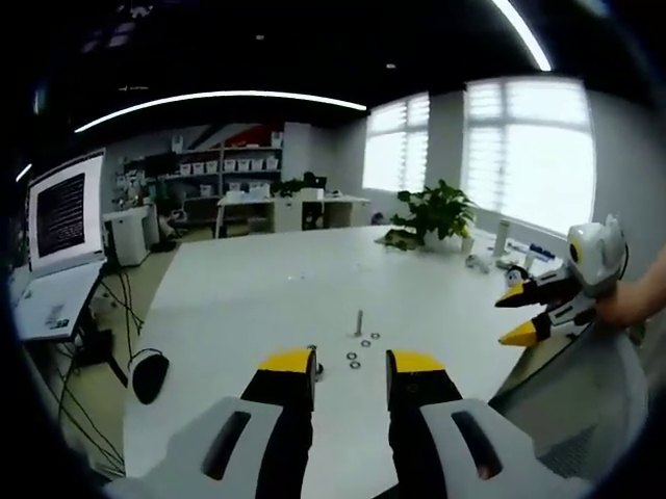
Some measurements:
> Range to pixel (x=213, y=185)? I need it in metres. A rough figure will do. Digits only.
4.23
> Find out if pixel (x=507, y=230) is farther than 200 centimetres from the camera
no
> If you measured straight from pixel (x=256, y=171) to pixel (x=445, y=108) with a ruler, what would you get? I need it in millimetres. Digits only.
4154
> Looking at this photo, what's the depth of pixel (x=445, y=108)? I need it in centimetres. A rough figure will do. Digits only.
236
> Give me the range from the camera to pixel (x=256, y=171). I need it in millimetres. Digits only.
4586
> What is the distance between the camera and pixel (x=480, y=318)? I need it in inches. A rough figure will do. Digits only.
20
